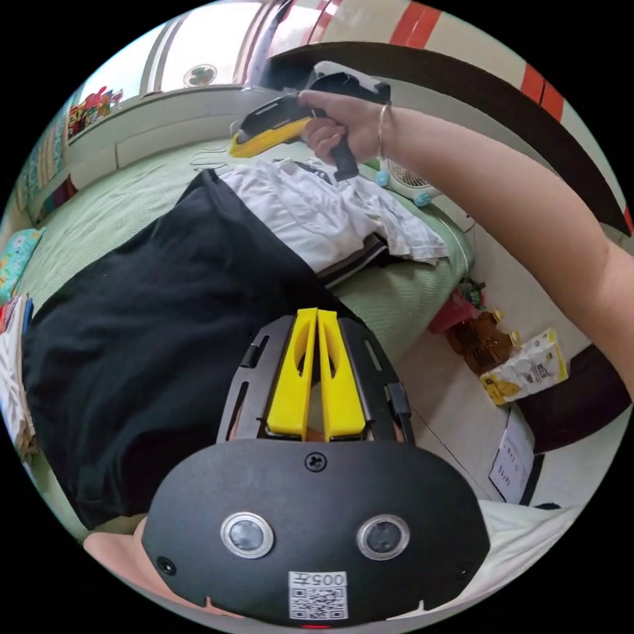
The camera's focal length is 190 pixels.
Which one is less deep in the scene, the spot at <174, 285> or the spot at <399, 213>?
The spot at <174, 285>
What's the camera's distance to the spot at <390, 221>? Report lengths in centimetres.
34.8 centimeters
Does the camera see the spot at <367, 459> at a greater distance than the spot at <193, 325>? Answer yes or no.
No
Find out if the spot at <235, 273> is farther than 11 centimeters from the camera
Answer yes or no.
Yes
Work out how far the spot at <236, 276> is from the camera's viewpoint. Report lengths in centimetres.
22.5 centimeters
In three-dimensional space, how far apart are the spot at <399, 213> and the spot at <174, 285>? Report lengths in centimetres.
55.1 centimeters
